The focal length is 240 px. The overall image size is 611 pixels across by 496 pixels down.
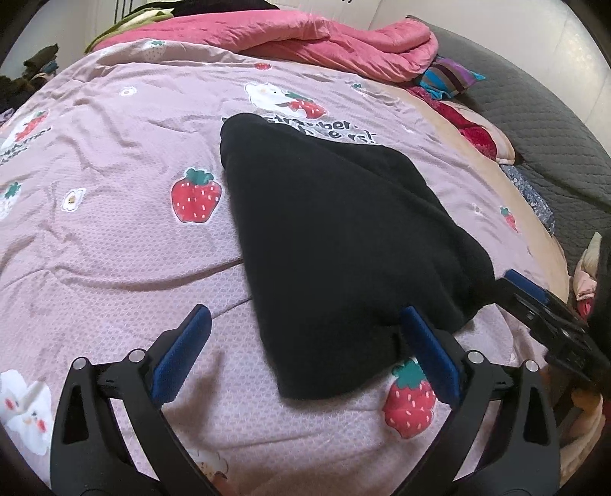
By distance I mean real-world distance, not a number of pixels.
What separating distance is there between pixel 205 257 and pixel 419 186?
20.9 centimetres

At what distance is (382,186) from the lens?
0.183 meters

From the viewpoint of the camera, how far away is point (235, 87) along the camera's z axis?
0.354 m

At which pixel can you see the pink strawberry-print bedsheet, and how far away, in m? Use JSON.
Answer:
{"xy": [114, 229], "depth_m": 0.151}

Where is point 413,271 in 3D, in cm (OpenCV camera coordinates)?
(6.6, 1.7, 13.3)

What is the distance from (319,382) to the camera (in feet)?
0.334

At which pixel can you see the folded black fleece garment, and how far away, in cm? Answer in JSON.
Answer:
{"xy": [336, 244], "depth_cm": 12.9}

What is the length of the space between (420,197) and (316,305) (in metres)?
0.158

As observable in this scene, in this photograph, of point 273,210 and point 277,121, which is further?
point 277,121

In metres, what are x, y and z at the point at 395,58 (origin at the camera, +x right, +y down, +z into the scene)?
(0.469, -0.959, 0.869)

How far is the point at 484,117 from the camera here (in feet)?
2.957

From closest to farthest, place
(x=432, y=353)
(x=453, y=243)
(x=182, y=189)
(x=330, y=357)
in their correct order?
(x=432, y=353)
(x=330, y=357)
(x=453, y=243)
(x=182, y=189)

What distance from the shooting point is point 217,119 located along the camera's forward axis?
0.913ft

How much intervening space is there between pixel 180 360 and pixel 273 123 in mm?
213

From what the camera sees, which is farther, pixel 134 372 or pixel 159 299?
pixel 159 299

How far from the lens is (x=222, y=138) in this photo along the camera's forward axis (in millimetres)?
204

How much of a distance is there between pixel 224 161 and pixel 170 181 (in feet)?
0.194

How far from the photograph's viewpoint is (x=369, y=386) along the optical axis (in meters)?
0.132

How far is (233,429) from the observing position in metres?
0.097
